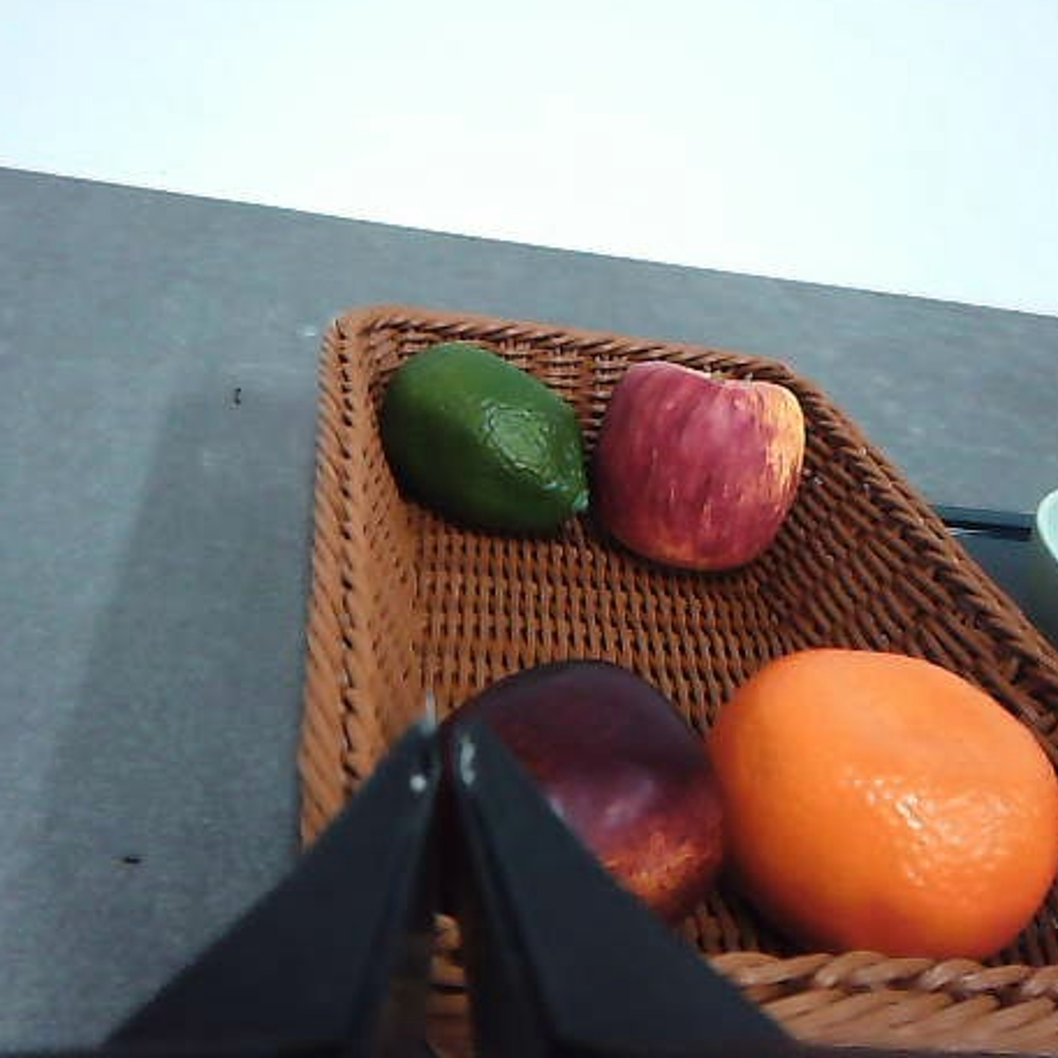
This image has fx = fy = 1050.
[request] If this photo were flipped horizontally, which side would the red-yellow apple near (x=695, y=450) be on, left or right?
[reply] left
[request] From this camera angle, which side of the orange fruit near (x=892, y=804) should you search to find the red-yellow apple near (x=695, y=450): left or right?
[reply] left
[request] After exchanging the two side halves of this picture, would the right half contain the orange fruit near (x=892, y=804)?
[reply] no
